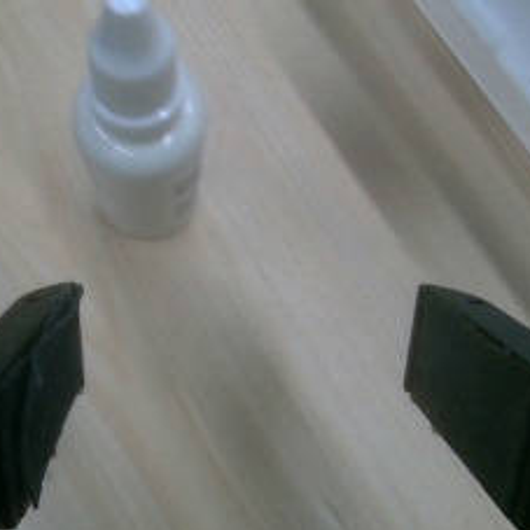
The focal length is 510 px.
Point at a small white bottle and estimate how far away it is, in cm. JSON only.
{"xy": [141, 113], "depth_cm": 10.1}
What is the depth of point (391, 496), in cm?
14.8
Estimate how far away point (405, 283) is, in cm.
16.1
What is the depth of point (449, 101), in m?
0.174
